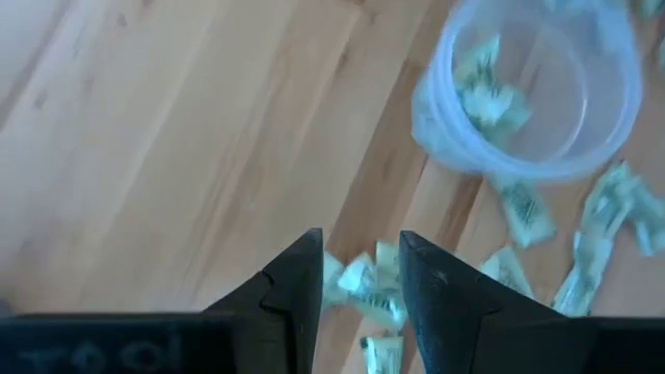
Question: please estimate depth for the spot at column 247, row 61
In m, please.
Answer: 0.234

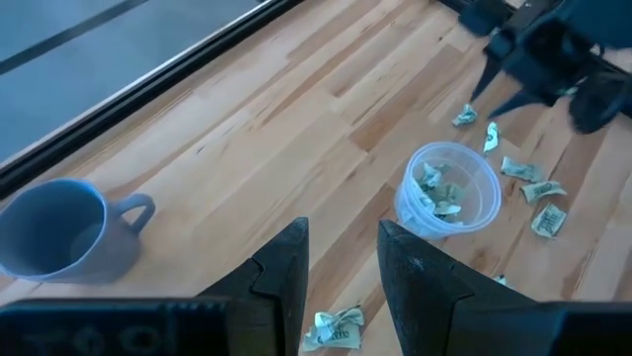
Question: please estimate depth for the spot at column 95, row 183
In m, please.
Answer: 0.385

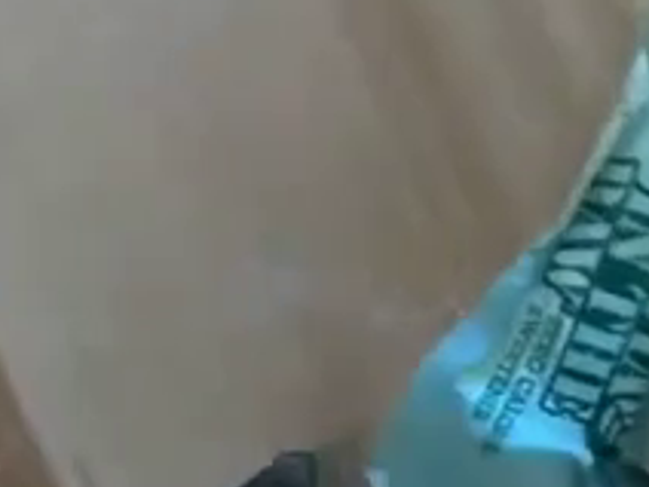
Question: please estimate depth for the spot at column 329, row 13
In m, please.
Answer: 0.111

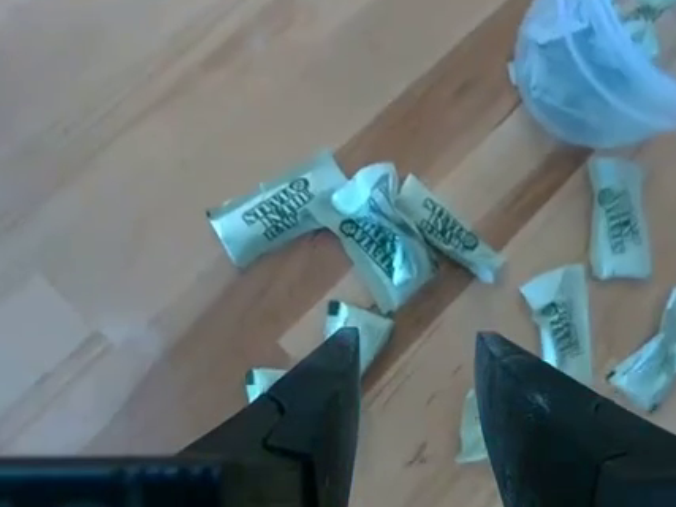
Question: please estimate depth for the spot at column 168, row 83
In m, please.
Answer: 0.232

